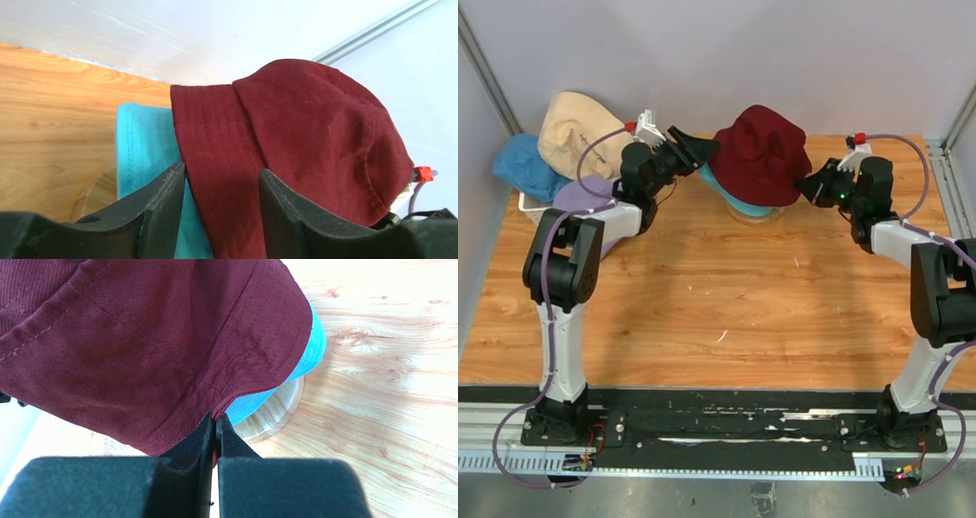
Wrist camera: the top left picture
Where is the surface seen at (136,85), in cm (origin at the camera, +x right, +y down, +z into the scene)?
(-15.0, -7.1, 43.9)

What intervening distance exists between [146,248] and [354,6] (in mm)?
617

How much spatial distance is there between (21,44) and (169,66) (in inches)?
8.56

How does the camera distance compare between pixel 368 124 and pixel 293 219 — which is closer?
pixel 293 219

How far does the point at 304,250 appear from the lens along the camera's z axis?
0.07 metres

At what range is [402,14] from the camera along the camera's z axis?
2.151 ft

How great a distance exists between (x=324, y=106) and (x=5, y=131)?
277 millimetres

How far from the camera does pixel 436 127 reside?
64.1 centimetres

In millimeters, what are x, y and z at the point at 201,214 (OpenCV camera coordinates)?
(-14, 43, 135)

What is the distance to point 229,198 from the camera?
14.2 cm

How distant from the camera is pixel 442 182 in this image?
0.63m

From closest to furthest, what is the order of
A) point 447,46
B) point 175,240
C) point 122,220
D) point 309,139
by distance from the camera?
point 122,220, point 175,240, point 309,139, point 447,46

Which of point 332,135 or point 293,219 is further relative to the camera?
point 332,135

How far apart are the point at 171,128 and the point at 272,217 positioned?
0.303 ft

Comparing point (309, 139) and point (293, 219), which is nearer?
point (293, 219)

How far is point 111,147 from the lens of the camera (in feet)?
1.11

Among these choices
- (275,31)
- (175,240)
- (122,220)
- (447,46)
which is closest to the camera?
(122,220)

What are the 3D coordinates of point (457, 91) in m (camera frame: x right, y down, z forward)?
(0.517, -0.086, 0.622)

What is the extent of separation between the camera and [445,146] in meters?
0.63

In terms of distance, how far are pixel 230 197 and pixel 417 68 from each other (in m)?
0.71

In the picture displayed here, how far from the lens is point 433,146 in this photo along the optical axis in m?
0.64

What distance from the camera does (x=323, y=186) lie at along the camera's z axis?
0.16 metres

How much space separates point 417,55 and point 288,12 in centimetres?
39.5
